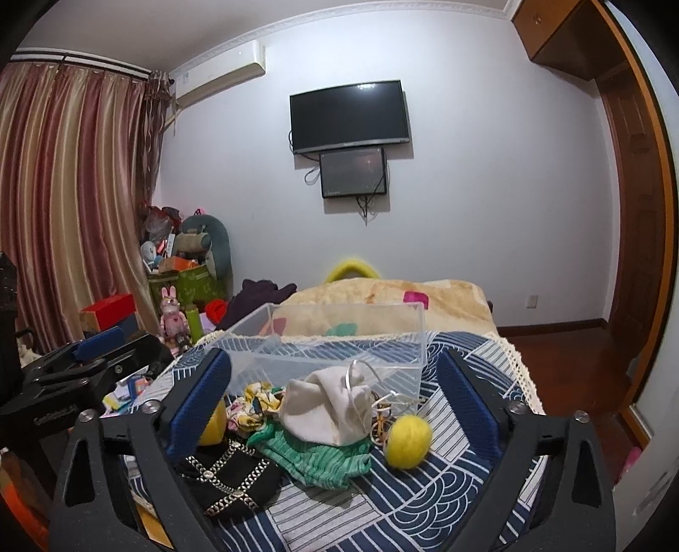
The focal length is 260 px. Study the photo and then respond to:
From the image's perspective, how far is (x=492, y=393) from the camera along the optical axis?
73 millimetres

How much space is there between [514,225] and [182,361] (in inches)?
71.02

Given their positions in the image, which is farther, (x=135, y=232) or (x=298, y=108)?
(x=135, y=232)

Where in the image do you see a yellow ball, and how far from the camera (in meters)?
(408, 440), 0.175 meters

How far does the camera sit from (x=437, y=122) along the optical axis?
1.32 m

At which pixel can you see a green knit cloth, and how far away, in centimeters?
[314, 457], 17.2 centimeters

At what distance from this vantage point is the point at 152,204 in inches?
73.00

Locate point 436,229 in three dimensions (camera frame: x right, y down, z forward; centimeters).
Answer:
(64.0, -32.6, 151.3)

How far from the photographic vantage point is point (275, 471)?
176 millimetres

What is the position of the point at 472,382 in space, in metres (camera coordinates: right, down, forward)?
(0.051, 0.037, 0.081)

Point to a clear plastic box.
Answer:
(339, 339)

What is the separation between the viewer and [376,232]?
1.61 metres

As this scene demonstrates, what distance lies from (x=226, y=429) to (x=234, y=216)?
5.959 ft

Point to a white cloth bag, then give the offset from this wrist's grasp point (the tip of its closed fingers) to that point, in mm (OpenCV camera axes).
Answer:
(326, 403), offset (-6, 66, 78)

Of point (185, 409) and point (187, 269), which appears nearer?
point (185, 409)

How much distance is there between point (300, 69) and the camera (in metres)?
1.40

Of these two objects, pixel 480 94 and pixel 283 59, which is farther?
pixel 283 59

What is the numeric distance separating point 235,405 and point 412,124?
168.6 centimetres

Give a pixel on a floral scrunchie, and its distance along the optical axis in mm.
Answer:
(254,403), 222 mm

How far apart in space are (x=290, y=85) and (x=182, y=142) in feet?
3.45

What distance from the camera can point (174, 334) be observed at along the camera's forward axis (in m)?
1.04

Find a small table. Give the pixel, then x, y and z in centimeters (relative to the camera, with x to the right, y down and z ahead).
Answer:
[458, 488], at (10.2, 16.5, 14.3)

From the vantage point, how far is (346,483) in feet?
0.49
